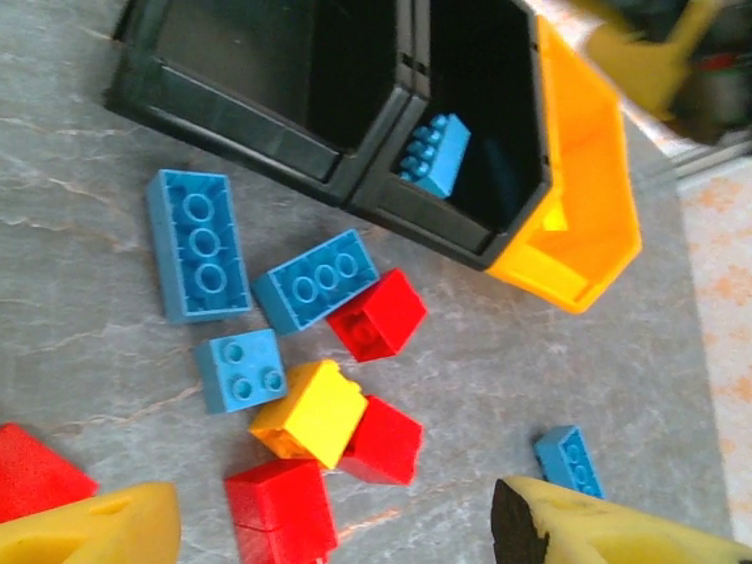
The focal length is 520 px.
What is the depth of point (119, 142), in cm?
23.3
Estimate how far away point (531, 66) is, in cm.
33.4
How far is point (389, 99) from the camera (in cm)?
24.1
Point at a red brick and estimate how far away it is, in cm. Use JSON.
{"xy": [281, 518], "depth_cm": 20.7}
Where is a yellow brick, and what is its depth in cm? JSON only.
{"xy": [309, 413], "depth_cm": 22.6}
